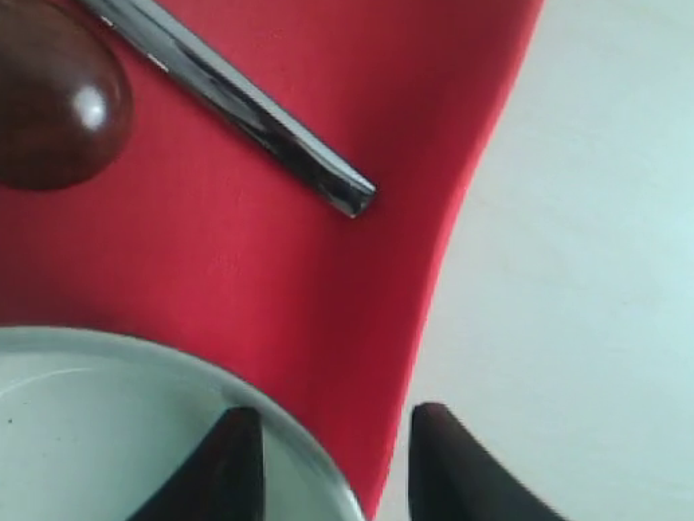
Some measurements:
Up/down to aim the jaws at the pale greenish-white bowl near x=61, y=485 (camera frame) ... down
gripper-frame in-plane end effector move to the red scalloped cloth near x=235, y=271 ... 2.4 centimetres to the left, 1.6 centimetres up
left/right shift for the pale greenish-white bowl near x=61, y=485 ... 6.7 centimetres to the left
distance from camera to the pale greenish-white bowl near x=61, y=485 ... 16.6 centimetres
